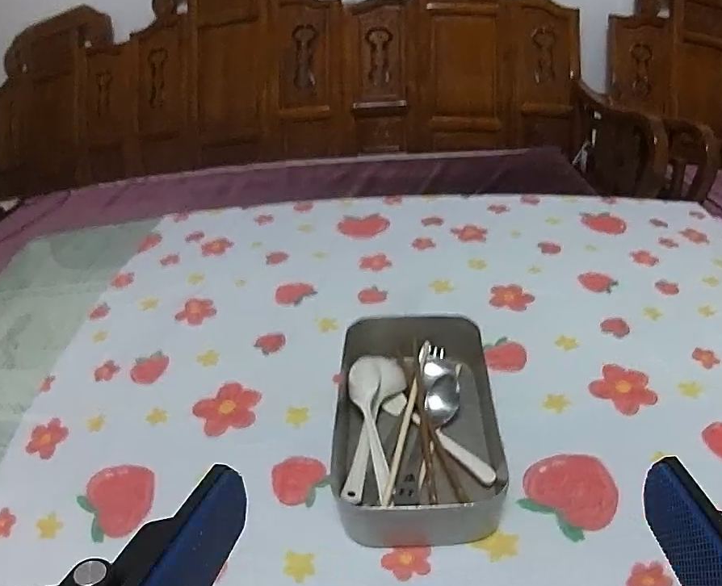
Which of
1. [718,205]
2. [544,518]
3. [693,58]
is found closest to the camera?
[544,518]

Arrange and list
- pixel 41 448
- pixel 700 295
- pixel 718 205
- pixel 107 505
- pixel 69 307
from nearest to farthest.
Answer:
pixel 107 505 → pixel 41 448 → pixel 700 295 → pixel 69 307 → pixel 718 205

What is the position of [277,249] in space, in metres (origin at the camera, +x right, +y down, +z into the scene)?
(-0.123, -0.063, 0.721)

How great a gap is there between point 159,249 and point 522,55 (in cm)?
113.7

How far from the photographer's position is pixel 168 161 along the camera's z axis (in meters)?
1.490

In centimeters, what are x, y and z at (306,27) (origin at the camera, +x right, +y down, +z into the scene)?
(-18.9, -78.9, 132.8)

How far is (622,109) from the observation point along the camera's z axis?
0.971 metres

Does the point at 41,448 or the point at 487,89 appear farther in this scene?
the point at 487,89

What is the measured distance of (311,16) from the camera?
4.321 feet

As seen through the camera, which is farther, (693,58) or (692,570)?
(693,58)

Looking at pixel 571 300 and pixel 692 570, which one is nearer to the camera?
pixel 692 570

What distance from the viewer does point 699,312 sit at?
51.4 cm

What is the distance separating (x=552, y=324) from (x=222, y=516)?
19.11 inches

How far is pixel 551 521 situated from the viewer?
32.3 centimetres

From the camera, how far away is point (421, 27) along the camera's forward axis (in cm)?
130.0

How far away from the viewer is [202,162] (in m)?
1.481

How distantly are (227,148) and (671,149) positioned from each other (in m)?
1.240

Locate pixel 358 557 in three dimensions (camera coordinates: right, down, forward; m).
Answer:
(-0.007, 0.187, 0.319)

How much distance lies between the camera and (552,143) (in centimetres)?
135.8

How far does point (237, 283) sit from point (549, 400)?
1.376ft

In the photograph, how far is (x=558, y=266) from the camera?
62.1cm

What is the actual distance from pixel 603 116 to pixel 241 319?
1.022 metres

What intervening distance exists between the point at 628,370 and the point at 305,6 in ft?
4.420
